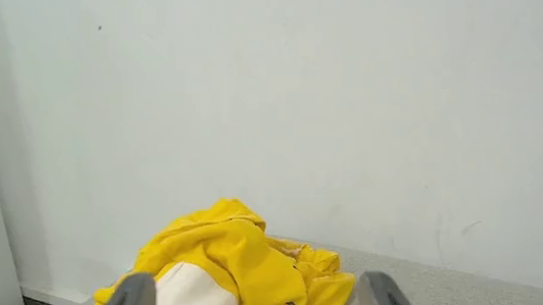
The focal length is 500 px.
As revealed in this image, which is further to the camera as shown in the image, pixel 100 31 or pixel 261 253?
pixel 100 31

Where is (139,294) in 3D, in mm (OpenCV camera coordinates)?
(-26, 27, 93)

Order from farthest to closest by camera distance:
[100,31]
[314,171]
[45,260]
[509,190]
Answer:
1. [45,260]
2. [100,31]
3. [314,171]
4. [509,190]

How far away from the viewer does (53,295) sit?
103.3 cm

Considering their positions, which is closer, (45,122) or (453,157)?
(453,157)

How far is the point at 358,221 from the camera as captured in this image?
27.30 inches

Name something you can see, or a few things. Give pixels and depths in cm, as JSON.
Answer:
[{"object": "wall", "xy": [441, 65], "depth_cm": 60.7}]

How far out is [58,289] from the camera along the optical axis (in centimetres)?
102.1

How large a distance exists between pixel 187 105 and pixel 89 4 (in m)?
0.214

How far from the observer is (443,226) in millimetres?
644

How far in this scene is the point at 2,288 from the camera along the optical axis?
1.004 meters

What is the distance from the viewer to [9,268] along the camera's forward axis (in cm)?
103.6

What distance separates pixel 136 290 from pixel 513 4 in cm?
57.9

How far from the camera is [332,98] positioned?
672mm

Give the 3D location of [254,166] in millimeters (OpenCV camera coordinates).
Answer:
(-24, 23, 743)

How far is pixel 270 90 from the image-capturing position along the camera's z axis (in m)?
0.707

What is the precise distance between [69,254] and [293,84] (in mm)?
586

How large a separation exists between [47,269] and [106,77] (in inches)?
18.09
